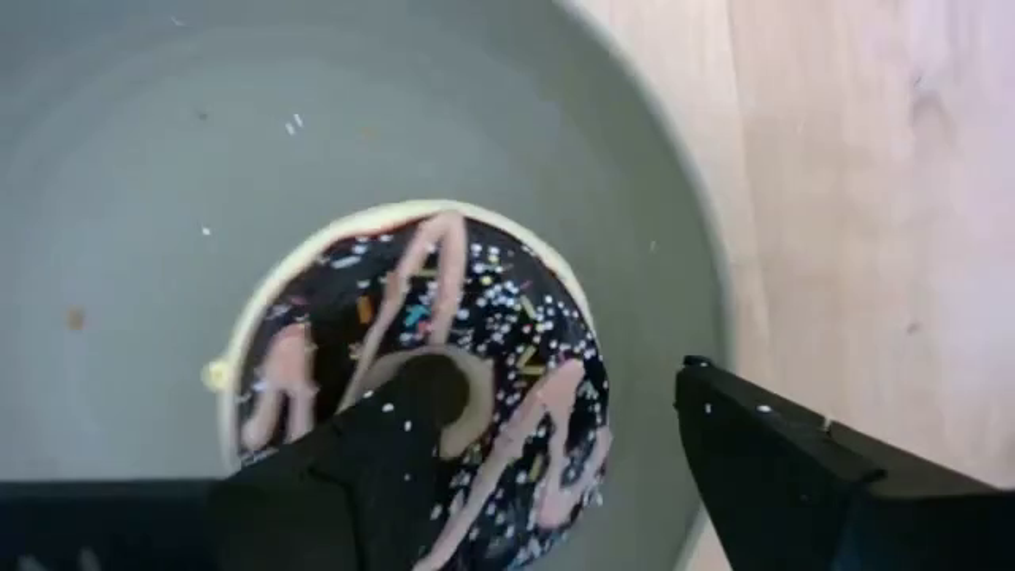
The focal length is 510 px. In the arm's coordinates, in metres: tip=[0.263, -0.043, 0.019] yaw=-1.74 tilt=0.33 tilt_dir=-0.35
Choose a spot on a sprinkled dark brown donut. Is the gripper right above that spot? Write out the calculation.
Sprinkled dark brown donut: pixel (428, 365)
Where the gripper would land: (559, 374)
Offset right in the picture ≈ -0.027 m
Offset up in the picture ≈ 0.004 m
Picture right, in the arm's axes = (cos(yaw), sin(yaw)) = (cos(-1.74), sin(-1.74)) = (-0.168, -0.986)
Picture up, in the arm's axes = (-sin(yaw), cos(yaw)) = (0.986, -0.168)
Move = offset right · picture right + offset up · picture up = -0.027 · (-0.168, -0.986) + 0.004 · (0.986, -0.168) = (0.008, 0.026) m
Goal = tip + move = (0.263, -0.043) + (0.008, 0.026) = (0.271, -0.017) m
Length of the move = √(0.008² + 0.026²) = 0.027 m
Lined up (within 0.02 m)? 0.027 ≥ 0.02, so no
